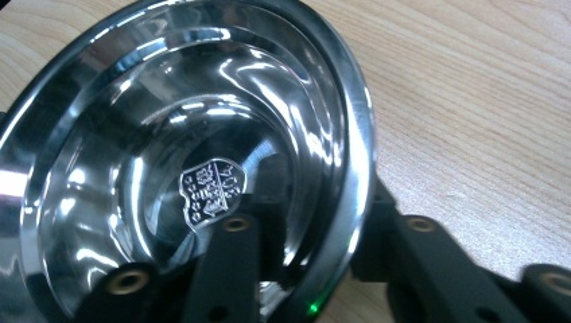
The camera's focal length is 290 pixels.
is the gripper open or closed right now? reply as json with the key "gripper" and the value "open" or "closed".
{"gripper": "closed"}

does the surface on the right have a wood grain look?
yes, it does

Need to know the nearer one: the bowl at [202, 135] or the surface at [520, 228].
The surface at [520, 228] is the nearer one.

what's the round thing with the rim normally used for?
it's normally used for holding food or mixing ingredients.

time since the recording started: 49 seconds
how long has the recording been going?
the recording has been going for 49 seconds.

